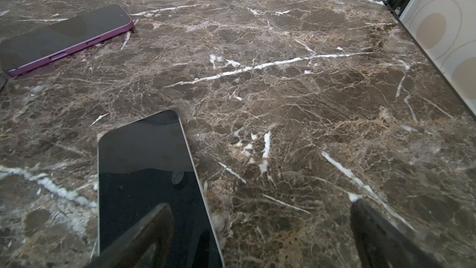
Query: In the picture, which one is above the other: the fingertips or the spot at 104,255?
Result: The fingertips.
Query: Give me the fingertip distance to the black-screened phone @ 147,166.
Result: 12cm.
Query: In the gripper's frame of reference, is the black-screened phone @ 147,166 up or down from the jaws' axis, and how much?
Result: Down 3cm.
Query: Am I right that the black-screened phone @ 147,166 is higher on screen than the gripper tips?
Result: Yes.
